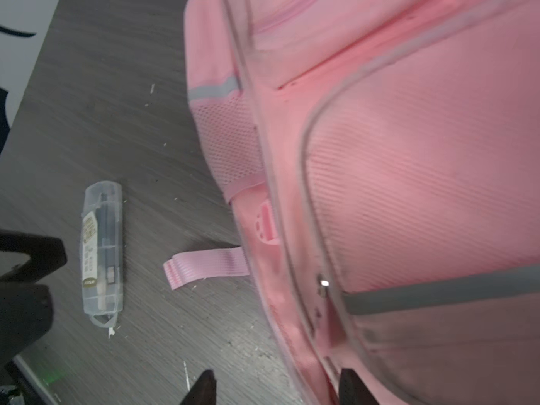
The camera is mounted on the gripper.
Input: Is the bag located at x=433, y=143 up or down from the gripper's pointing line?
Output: up
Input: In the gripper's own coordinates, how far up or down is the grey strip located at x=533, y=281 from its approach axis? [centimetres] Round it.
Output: up 3 cm
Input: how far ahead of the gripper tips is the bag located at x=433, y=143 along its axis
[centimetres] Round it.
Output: 4 cm
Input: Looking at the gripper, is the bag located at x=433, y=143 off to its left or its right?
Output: right
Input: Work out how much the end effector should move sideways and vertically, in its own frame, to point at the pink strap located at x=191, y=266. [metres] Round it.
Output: left 0.07 m / down 0.03 m
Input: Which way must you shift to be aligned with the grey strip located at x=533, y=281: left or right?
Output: right
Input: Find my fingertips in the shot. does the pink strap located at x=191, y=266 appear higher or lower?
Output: higher
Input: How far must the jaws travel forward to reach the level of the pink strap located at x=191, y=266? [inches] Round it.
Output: 5 in
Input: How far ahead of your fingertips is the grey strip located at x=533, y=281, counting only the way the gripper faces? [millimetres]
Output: 9 mm
